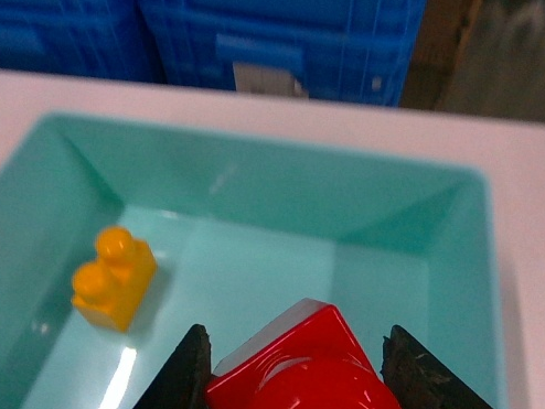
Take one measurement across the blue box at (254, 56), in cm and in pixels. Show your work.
Real size ≈ 30.4 cm
Edge pixels: (156, 43), (404, 77)
Apparent size = sqrt((404 - 156)^2 + (77 - 43)^2) = 250 px
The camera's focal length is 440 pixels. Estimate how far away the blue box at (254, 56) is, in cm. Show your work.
Distance = focal length * real size / apparent size = 440 * 30.4 / 250 = 53.5 cm
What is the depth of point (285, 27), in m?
0.475
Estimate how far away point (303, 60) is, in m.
0.492
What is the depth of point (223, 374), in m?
0.086
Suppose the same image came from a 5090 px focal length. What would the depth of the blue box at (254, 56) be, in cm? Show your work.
Distance = focal length * real size / apparent size = 5090 * 30.4 / 250 = 618.9 cm
